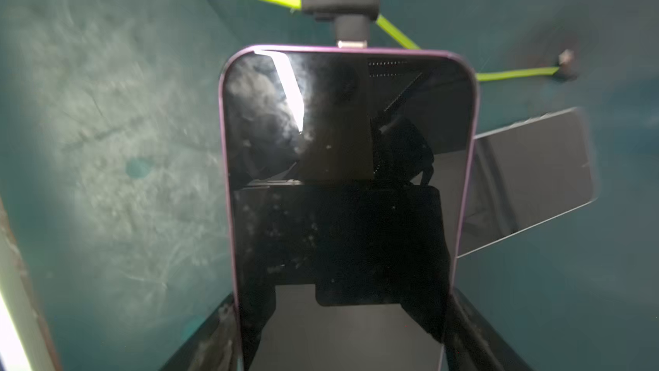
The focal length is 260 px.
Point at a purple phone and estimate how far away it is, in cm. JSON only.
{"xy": [341, 123], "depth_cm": 7.8}
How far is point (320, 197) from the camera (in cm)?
8.1
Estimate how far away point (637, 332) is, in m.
0.246
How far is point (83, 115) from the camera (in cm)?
13.0
